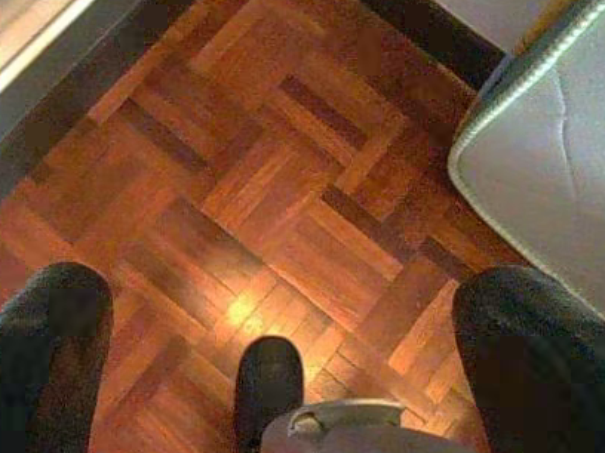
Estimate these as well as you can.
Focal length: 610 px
1. Find the distance between pixel 485,264 and the camera.
70.1 cm.
2. Find the distance between pixel 86,136 and the camera.
65.5 cm.
3. Find the distance between pixel 264,98 and the camera.
70.0 cm.
4. Find the distance between pixel 20,311 and the camera.
7.6 cm.
5. Find the distance between pixel 321,225 and the camera.
67.8 cm.
6. Find the distance between pixel 122,401 and the camera.
59.7 cm.
7. Distance of pixel 220,295 from the lens?
64.0 cm.
